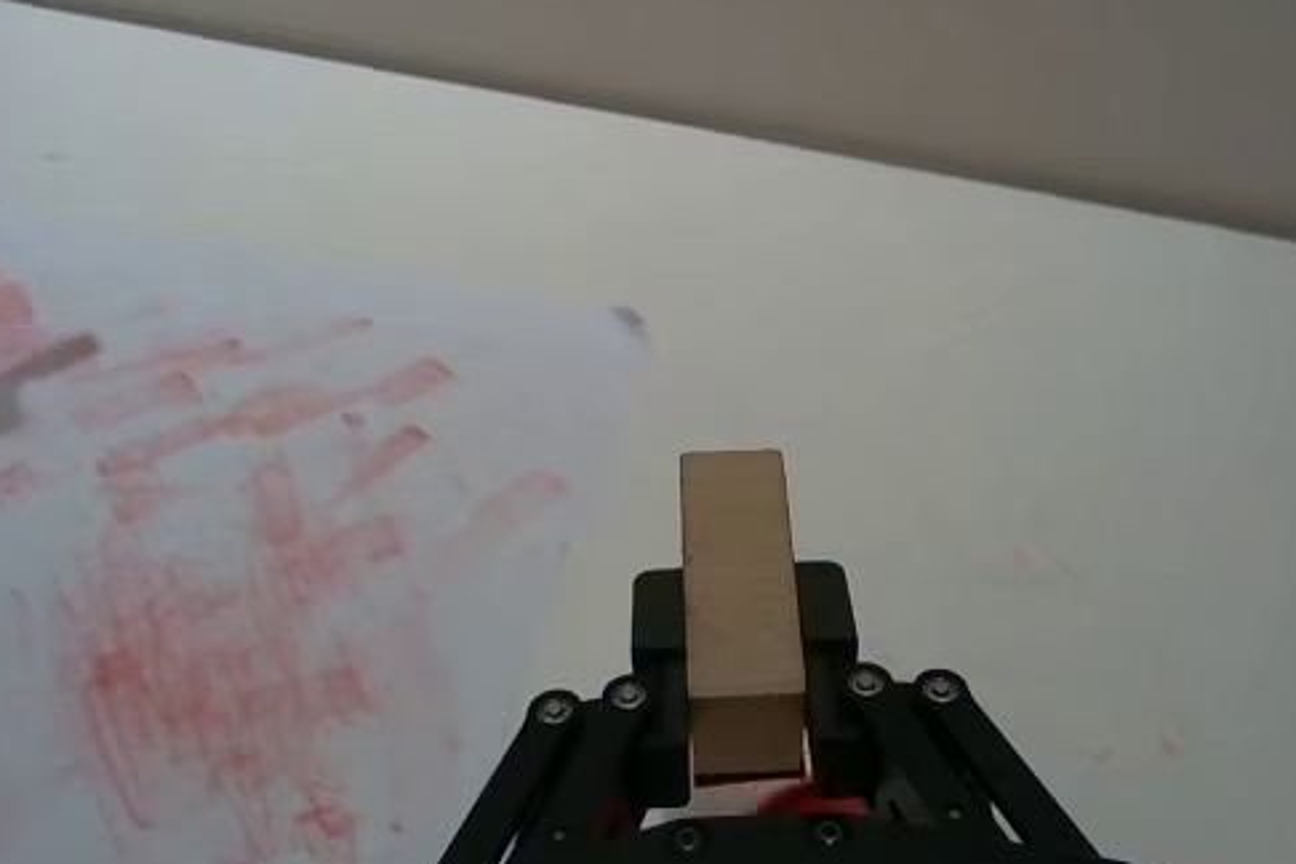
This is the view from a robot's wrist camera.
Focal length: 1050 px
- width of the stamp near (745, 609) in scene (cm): 1.8
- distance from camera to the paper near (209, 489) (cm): 28.4
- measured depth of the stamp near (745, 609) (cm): 15.9
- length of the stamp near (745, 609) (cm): 5.1
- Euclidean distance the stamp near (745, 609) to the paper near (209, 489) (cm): 19.0
